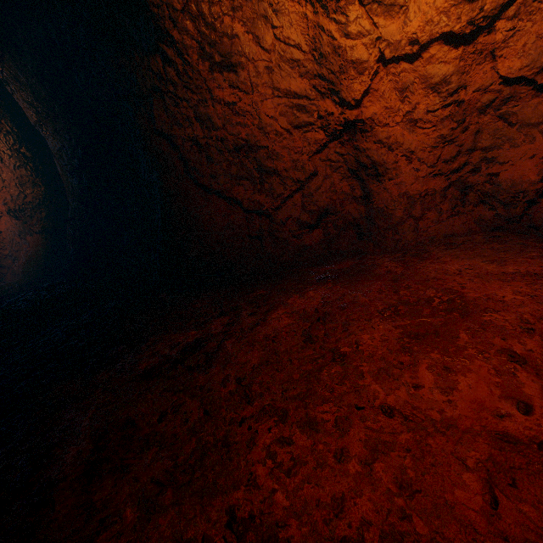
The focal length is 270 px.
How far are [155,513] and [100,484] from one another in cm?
39

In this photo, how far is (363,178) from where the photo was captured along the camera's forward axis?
3961mm

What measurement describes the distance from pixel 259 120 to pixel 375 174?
184 cm

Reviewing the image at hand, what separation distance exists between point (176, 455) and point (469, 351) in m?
1.87

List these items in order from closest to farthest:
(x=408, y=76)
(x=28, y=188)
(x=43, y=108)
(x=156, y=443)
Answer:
1. (x=156, y=443)
2. (x=408, y=76)
3. (x=43, y=108)
4. (x=28, y=188)

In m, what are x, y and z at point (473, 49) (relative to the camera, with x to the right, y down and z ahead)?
(2.14, -2.34, 2.87)

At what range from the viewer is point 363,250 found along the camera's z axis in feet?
13.2

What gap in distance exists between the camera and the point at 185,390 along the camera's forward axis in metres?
1.93

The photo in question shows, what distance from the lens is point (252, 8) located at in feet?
10.7

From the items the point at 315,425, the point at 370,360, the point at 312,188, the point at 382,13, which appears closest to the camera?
the point at 315,425

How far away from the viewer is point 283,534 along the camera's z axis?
1.09m

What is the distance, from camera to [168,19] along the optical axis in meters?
3.40

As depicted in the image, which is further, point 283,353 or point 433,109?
point 433,109

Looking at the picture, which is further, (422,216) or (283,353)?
(422,216)

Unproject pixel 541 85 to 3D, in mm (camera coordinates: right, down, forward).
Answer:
(2920, -2012, 2934)

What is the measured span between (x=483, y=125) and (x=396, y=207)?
4.31 ft

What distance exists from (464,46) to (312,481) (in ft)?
13.4

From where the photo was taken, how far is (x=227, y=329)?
2.60m

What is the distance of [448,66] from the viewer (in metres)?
2.93

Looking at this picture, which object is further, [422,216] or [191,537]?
[422,216]

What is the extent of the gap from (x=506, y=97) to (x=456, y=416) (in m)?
3.59

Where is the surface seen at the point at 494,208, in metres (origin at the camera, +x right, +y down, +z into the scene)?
(2.82, -0.80, 3.44)

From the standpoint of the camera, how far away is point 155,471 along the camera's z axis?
145cm
